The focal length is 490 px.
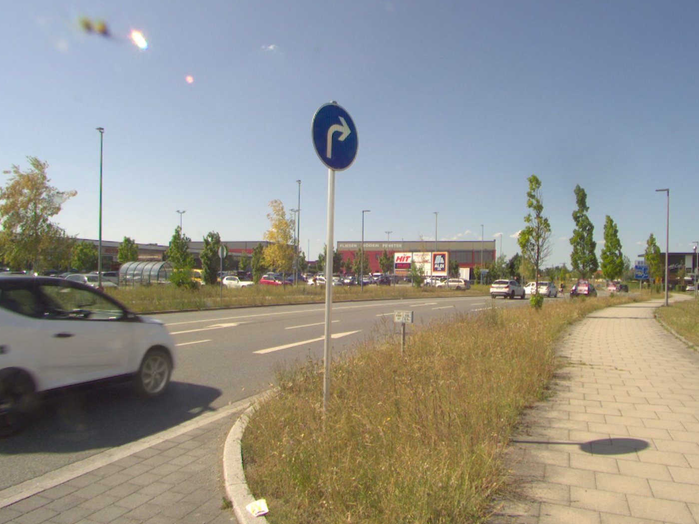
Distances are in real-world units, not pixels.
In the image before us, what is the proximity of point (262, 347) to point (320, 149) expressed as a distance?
21.7 ft

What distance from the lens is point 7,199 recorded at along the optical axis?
21.6m

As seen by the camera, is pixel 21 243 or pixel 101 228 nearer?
pixel 21 243

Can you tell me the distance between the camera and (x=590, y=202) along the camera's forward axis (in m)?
30.3

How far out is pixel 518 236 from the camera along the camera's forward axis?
797 inches

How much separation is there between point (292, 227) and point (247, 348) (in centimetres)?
2803

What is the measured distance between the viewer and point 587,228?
29.9 m

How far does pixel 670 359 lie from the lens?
8.86 meters

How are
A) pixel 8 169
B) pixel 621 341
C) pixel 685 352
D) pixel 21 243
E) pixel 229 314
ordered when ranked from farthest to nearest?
pixel 8 169 > pixel 21 243 > pixel 229 314 > pixel 621 341 > pixel 685 352

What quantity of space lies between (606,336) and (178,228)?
162 feet

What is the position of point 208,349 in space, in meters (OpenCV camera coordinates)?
(-2.82, 1.69, 9.88)

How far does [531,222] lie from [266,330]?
1241 centimetres

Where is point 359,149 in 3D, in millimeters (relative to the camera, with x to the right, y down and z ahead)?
(102, -1054, 4785)

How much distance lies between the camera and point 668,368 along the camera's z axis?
25.8ft

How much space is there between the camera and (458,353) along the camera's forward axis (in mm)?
8421

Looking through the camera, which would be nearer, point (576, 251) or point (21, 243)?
point (21, 243)

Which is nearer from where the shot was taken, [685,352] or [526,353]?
[526,353]

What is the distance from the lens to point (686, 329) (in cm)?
1463

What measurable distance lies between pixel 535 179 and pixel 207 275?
27.4 metres

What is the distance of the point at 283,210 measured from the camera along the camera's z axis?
38202 mm

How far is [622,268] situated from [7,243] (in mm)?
40261

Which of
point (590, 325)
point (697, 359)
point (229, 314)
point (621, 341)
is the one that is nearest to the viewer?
point (697, 359)

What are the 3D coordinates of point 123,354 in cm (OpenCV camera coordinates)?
(-280, 111, 616)
